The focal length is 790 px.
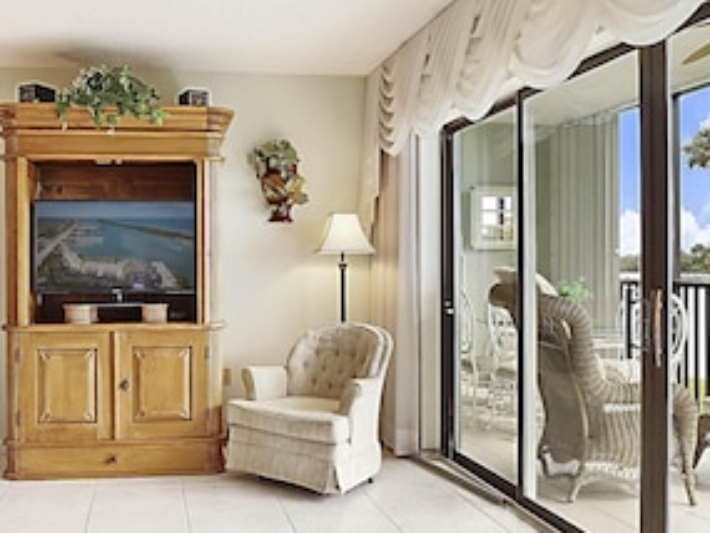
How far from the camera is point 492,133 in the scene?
4946 mm

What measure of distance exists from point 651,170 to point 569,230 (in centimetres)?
89

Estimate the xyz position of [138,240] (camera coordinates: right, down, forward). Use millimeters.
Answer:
(-1396, -168, 4950)

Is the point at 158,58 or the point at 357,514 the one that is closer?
the point at 357,514

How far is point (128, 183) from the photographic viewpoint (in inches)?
204

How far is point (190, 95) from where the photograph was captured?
4.93 m

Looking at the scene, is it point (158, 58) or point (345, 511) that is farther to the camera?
point (158, 58)

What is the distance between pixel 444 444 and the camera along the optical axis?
5.35 m

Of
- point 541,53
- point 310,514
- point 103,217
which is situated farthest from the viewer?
point 103,217

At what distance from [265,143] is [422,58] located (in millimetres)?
1481

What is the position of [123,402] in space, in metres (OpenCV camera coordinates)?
(-1.42, 0.83, 4.71)

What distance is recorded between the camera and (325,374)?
501 centimetres

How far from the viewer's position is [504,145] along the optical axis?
4.74 metres

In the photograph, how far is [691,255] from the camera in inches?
127

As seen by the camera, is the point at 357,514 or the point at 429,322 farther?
the point at 429,322

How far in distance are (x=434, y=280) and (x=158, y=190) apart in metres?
1.95

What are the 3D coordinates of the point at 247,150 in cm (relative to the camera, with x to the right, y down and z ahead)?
(-77, -82, 555)

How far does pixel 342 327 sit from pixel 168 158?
60.1 inches

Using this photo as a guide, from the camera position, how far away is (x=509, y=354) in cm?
470

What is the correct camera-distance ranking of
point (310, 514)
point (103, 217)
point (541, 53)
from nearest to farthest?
point (541, 53)
point (310, 514)
point (103, 217)

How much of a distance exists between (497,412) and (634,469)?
1.22m

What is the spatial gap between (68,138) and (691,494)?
147 inches

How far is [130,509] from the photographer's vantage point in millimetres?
4056
